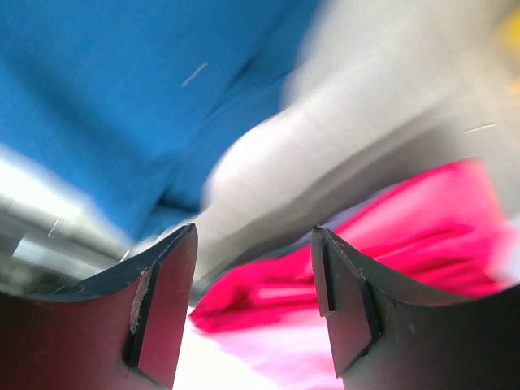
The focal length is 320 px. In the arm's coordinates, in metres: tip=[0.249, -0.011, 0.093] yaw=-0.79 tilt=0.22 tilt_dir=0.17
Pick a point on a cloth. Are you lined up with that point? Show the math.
Cloth: at (439, 229)
Going straight down, the gripper lands at: (241, 144)
Gap right in the picture ≈ 0.117 m
Gap up in the picture ≈ -0.031 m
Picture right, in the arm's axes = (cos(yaw), sin(yaw)) = (cos(-0.79), sin(-0.79)) = (0.704, -0.710)
Picture up, in the arm's axes = (-sin(yaw), cos(yaw)) = (0.710, 0.704)
Move = gap right × picture right + gap up × picture up = 0.117 × (0.704, -0.710) + (-0.031) × (0.710, 0.704) = (0.060, -0.105) m
Goal = tip + move = (0.249, -0.011) + (0.060, -0.105) = (0.309, -0.116) m
Distance to move = √(0.060² + (-0.105)²) = 0.121 m
Lined up (within 0.02 m)? 0.121 ≥ 0.02, so no
